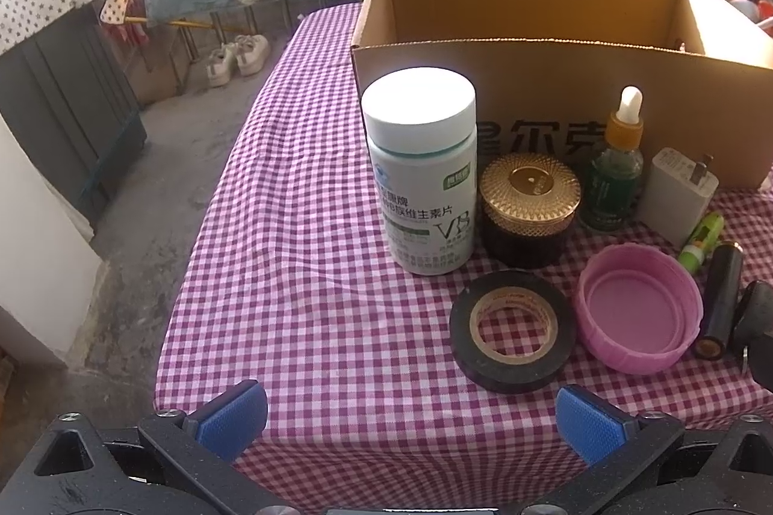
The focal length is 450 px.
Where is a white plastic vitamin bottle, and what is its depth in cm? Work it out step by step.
Location: (421, 179)
Endpoints: (373, 173), (477, 169)
Apparent span = sqrt((477 - 373)**2 + (173 - 169)**2) = 104 px
Actual span ~ 4.6 cm
Depth = focal length * actual span / apparent span = 450 * 4.6 / 104 = 19.9 cm
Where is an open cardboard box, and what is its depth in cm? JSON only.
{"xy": [711, 89], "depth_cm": 19.9}
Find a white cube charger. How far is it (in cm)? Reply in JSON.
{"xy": [678, 194], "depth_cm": 21.9}
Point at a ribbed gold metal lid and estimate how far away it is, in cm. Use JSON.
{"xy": [531, 209], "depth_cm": 21.4}
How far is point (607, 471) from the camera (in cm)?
7.1
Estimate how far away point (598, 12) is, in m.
0.340
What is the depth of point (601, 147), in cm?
21.7
